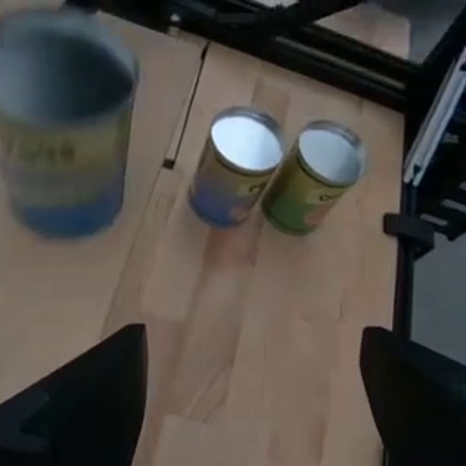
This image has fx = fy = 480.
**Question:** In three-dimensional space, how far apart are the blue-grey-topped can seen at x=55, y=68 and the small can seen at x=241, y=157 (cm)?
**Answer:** Best guess: 20.6 cm.

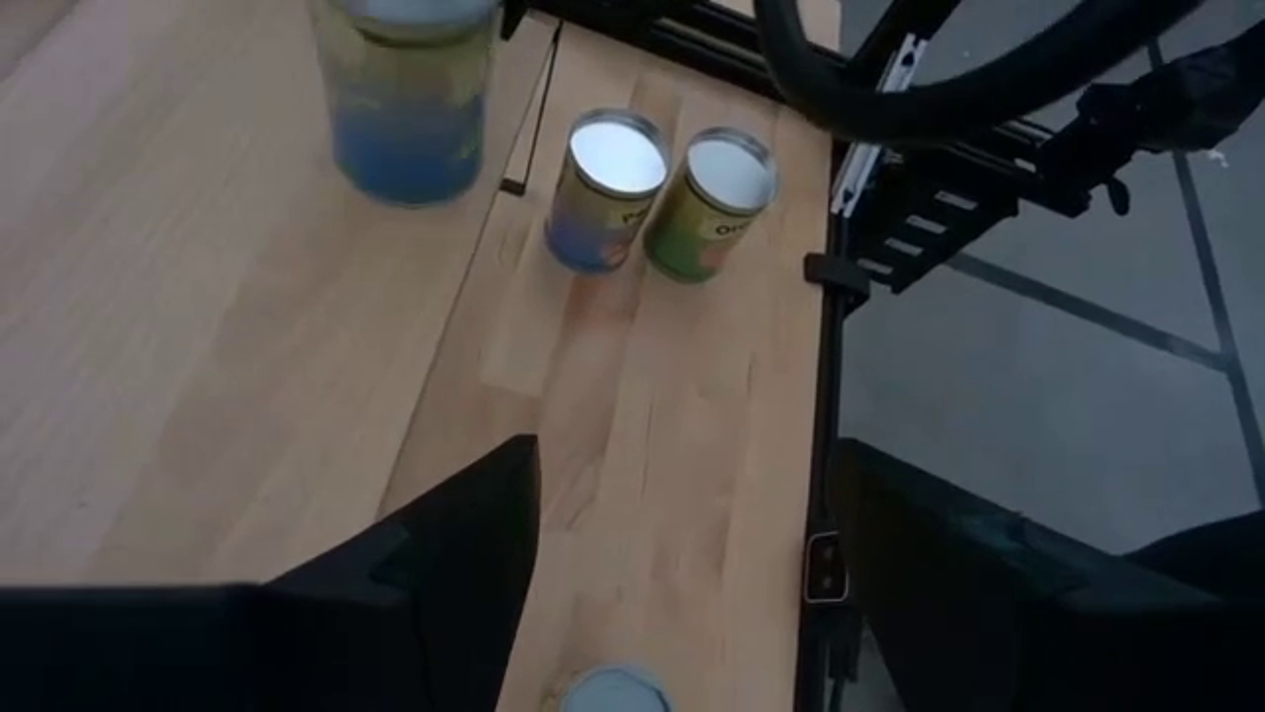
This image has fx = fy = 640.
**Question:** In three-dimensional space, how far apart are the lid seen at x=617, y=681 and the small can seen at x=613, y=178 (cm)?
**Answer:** Best guess: 28.7 cm.

